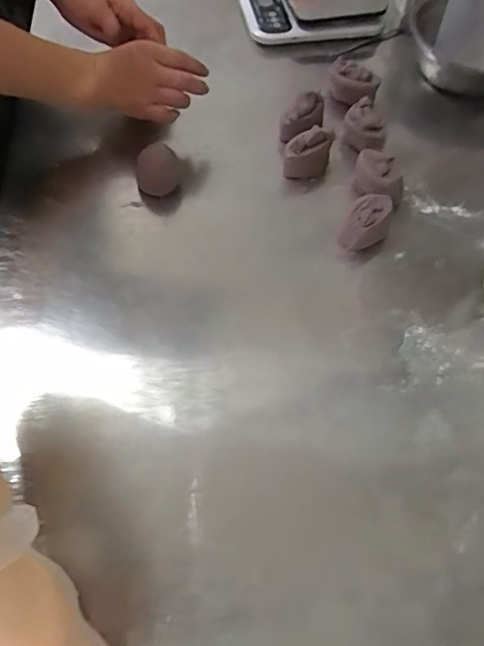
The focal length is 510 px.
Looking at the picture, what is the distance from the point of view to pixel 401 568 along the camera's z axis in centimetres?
40.2

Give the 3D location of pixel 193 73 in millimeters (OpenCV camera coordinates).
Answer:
(-55, -288, 588)

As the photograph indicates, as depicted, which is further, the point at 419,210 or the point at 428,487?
the point at 419,210

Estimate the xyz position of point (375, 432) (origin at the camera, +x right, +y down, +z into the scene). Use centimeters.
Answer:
(11.9, 9.8, 45.6)

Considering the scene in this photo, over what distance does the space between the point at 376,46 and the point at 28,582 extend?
0.79 meters

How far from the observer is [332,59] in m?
0.75

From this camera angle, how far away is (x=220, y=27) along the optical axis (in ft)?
2.55

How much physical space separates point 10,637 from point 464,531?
1.118 ft

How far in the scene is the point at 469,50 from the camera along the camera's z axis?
0.77 m

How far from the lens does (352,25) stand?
726 mm

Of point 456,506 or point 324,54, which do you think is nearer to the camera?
point 456,506

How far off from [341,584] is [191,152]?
1.744 ft

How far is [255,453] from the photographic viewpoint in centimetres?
44.8

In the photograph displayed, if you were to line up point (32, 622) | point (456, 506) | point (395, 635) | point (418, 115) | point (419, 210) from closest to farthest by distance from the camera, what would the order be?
point (32, 622) → point (395, 635) → point (456, 506) → point (419, 210) → point (418, 115)

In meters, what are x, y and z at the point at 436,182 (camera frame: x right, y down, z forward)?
(0.315, -0.228, 0.825)

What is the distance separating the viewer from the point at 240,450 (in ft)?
1.48

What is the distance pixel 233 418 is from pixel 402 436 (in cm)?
15.2

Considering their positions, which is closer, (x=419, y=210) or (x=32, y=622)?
(x=32, y=622)

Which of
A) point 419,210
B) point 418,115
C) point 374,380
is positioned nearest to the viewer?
point 374,380

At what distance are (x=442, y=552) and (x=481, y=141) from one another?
23.04 inches

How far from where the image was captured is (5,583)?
0.31 m

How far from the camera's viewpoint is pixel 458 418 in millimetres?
459

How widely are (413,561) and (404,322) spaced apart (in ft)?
0.75
